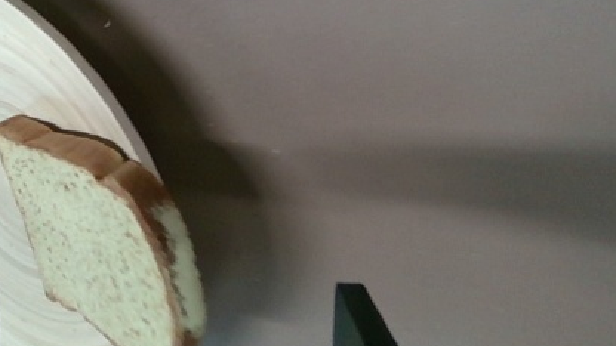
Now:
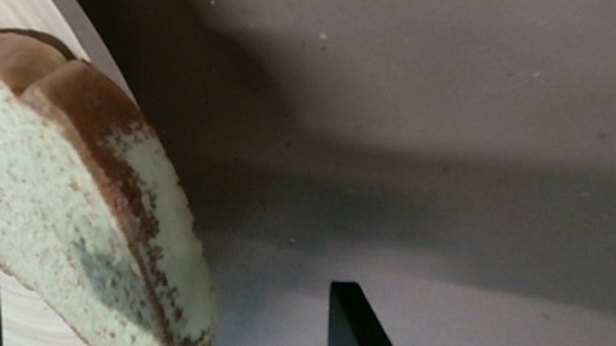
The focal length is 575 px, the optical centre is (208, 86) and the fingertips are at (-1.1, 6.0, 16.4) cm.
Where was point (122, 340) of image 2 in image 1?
[144, 335]
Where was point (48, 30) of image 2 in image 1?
[110, 137]
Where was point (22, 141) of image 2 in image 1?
[95, 206]
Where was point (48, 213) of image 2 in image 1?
[103, 251]
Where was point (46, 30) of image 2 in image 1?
[109, 137]
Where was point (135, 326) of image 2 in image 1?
[156, 322]
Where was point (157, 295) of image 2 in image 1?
[173, 300]
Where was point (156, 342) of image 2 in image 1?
[169, 333]
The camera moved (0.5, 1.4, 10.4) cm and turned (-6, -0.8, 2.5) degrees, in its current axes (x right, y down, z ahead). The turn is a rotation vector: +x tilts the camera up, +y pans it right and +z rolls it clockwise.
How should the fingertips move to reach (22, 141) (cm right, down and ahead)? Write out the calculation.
Same point in image 1: (95, 206)
Lens distortion: small
Without the rotation = (95, 206) rotated by (6, 0.8, -2.5) degrees = (109, 149)
Disparity in x = 109 - 22 = 87 px
Pixels from centre = 109 - 208 = -99 px
Depth = (focal length * move right - pixels from centre * move ahead) / disparity = (575 * 0.5 - (-99) * 10.4) / 87 = (287.5 - (-1029.6)) / 87 = 1317.1 / 87 = 15.1 cm
Right of the camera = (x - centre x) * depth / focal length = (22 - 208) * 15.1 / 575 = -4.9 cm
Down from the camera = (y - centre y) * depth / focal length = (141 - 86) * 15.1 / 575 = 1.4 cm
Offset = (right, down, depth) - fingertips = (-4.9, 1.4, 15.1) - (-1.1, 6.0, 16.4) = (-3.8, -4.6, -1.3) cm
If I closed now, would that point be between the fingertips? no
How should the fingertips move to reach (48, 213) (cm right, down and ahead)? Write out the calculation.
Same point in image 1: (103, 251)
Lens distortion: small
Without the rotation = (103, 251) rotated by (6, 0.8, -2.5) degrees = (120, 191)
Disparity in x = 120 - 48 = 72 px
Pixels from centre = 120 - 208 = -88 px
Depth = (focal length * move right - pixels from centre * move ahead) / disparity = (575 * 0.5 - (-88) * 10.4) / 72 = (287.5 - (-915.2)) / 72 = 1202.7 / 72 = 16.7 cm
Right of the camera = (x - centre x) * depth / focal length = (48 - 208) * 16.7 / 575 = -4.6 cm
Down from the camera = (y - centre y) * depth / focal length = (213 - 86) * 16.7 / 575 = 3.7 cm
Offset = (right, down, depth) - fingertips = (-4.6, 3.7, 16.7) - (-1.1, 6.0, 16.4) = (-3.5, -2.3, 0.3) cm
If I closed now, would that point be between the fingertips? no
